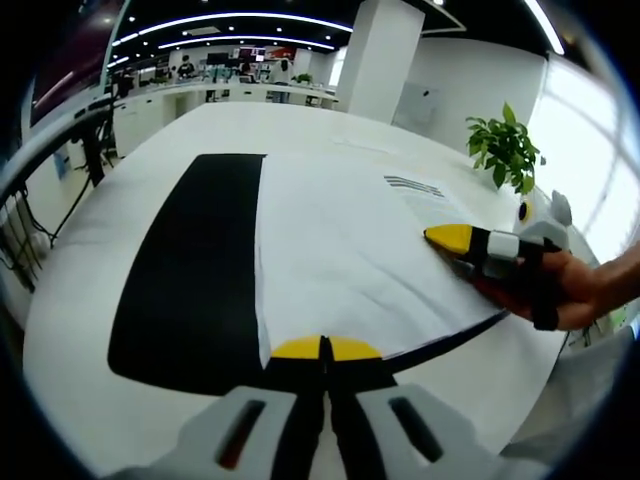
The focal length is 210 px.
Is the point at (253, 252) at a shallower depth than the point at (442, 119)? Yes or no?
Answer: Yes
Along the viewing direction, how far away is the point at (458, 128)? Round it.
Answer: The image puts the point at (458, 128) at a depth of 206 centimetres.
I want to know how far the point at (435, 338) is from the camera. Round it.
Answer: The range from the camera to the point at (435, 338) is 13 centimetres.
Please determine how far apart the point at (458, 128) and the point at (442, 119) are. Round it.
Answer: distance from the point at (458, 128) to the point at (442, 119) is roughly 32 centimetres
